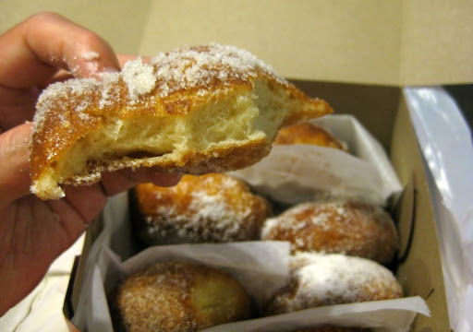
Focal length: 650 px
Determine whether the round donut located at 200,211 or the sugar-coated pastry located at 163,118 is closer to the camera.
Should be the sugar-coated pastry.
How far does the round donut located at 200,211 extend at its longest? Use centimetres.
Roughly 7.2 centimetres at its longest.
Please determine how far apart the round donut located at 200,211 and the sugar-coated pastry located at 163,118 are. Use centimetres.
Approximately 12.0 centimetres.
